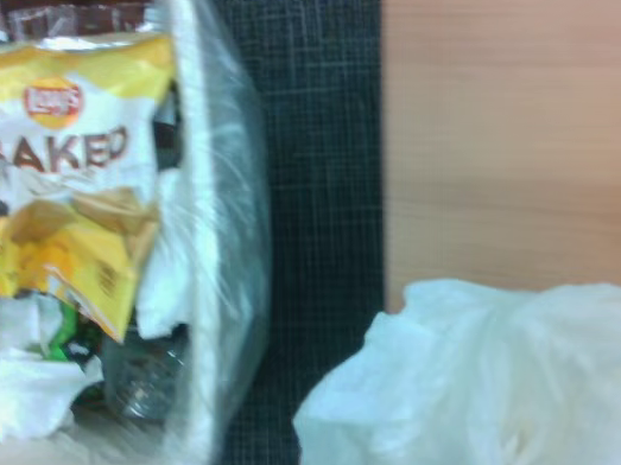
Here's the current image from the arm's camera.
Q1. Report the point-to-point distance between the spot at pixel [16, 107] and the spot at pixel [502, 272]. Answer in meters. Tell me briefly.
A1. About 0.320 m apart.

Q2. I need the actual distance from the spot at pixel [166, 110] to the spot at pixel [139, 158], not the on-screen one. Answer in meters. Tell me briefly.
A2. My estimate is 0.036 m.

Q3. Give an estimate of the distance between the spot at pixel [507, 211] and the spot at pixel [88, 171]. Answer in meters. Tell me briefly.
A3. Best guess: 0.269 m.

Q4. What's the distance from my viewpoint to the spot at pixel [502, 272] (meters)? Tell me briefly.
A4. Close to 0.325 m.

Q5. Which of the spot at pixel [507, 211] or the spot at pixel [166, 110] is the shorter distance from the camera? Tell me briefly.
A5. The nearer one is the spot at pixel [507, 211].

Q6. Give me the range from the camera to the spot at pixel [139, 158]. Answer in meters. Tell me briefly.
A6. About 0.461 m from the camera.

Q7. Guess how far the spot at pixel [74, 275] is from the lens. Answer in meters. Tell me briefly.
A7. Roughly 0.464 m from the viewpoint.

